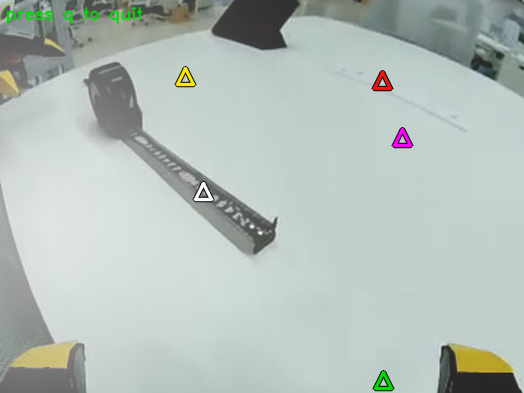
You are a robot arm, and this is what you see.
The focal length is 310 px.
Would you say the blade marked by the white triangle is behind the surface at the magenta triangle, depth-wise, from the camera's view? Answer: No
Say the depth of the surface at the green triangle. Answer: 15.8cm
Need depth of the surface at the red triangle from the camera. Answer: 48.4cm
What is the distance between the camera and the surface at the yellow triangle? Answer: 46.5cm
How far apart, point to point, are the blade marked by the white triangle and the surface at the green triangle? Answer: 20.9cm
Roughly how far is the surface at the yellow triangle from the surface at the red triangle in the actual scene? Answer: 33.5cm
